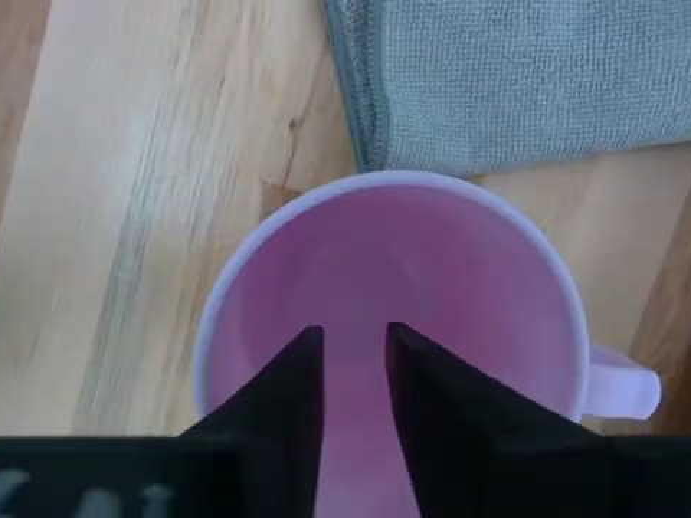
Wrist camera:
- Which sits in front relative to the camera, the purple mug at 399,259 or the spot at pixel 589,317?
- The purple mug at 399,259.
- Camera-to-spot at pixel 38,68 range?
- 16.4 centimetres.
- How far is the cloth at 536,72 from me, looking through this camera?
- 17.8 centimetres.
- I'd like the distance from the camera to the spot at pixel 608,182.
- 20.3 centimetres.
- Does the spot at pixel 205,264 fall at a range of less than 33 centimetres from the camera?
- Yes.
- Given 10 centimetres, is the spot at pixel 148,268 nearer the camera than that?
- No.
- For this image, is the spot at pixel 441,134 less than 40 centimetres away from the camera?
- Yes.
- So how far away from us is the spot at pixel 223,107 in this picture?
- 17.6 centimetres.
